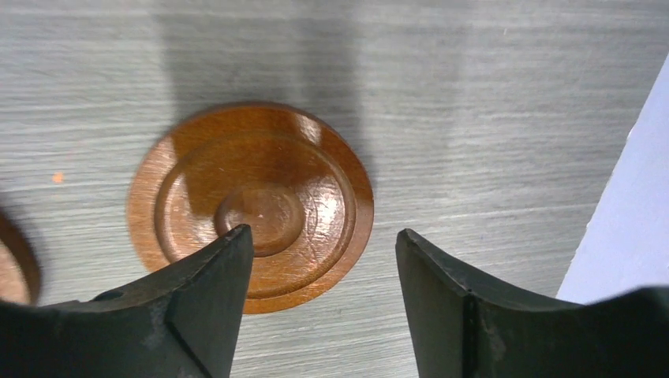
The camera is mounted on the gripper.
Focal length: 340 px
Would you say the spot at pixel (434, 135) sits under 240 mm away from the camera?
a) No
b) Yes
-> b
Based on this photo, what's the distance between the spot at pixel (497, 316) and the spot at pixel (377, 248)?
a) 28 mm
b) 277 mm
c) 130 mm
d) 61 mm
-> c
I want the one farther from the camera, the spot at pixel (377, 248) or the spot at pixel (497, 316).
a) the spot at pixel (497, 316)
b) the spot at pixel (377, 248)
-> b
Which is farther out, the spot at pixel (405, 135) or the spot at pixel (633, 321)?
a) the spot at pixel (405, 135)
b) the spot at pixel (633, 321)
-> a
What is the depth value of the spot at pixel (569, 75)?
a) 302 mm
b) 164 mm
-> b
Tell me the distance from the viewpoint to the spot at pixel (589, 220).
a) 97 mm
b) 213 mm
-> b
